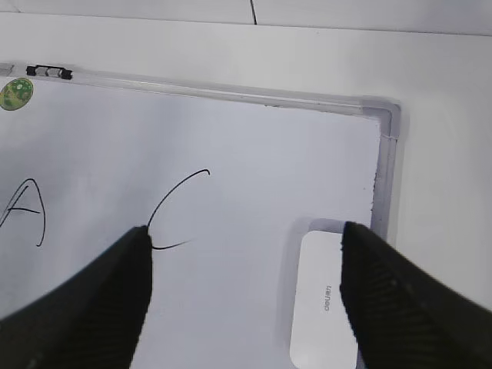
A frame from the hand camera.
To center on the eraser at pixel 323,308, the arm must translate right.
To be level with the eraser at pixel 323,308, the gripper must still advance 19 cm.
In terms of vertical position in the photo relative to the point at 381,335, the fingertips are further up.
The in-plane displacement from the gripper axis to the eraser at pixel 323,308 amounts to 8 cm to the right and 22 cm down.
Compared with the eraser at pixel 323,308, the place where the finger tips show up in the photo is higher.
